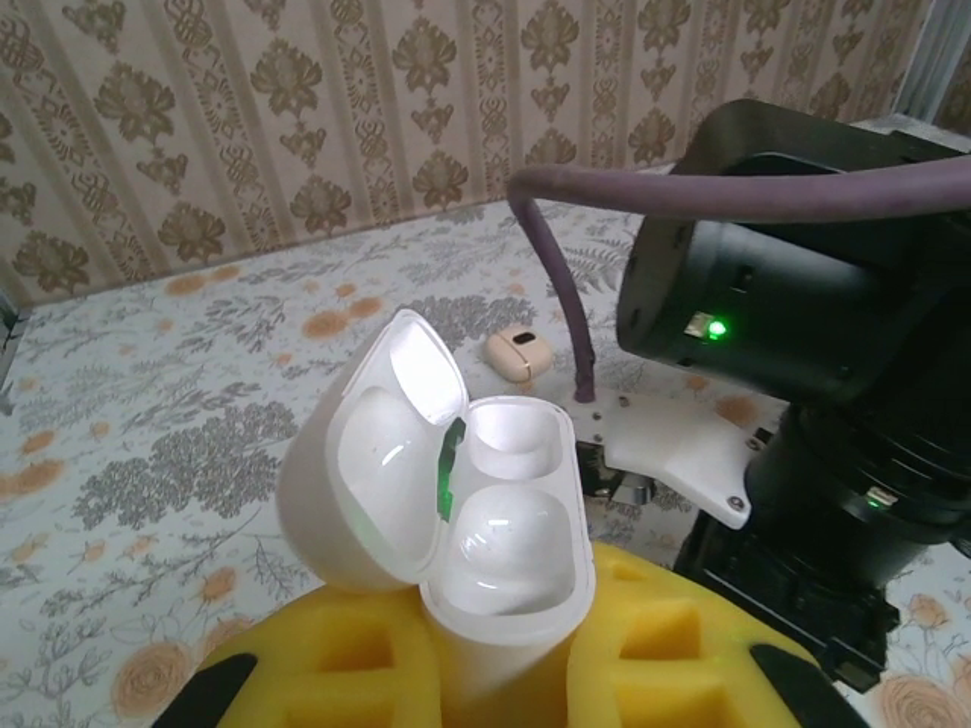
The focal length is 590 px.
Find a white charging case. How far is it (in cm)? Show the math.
Pixel: (501, 561)
Edge pixels: (315, 410), (592, 594)
Size in the image = sqrt((592 - 315)**2 + (594 - 410)**2) = 333 px
Physical size ~ 3.9 cm
Depth = focal length * physical size / size in the image = 590 * 3.9 / 333 = 6.9 cm
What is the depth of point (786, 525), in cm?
19.6
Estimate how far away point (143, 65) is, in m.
0.540
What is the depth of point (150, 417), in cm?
46.2
